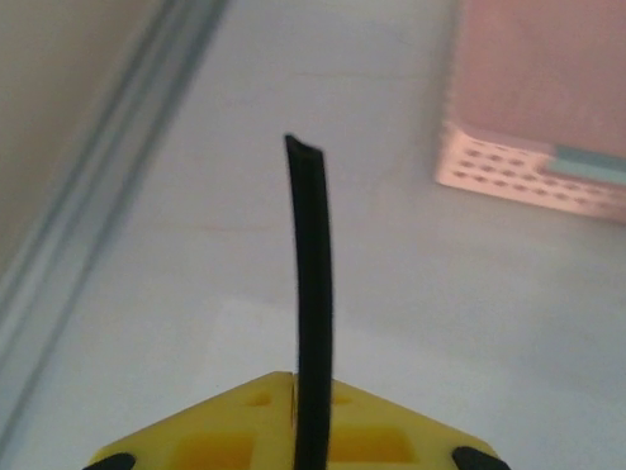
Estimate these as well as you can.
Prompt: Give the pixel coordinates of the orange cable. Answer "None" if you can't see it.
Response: None

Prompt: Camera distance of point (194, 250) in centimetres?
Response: about 36.9 cm

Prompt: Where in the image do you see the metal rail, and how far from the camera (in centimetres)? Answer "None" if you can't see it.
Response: (96, 227), 38.1 cm

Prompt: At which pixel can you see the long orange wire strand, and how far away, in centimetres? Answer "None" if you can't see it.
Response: None

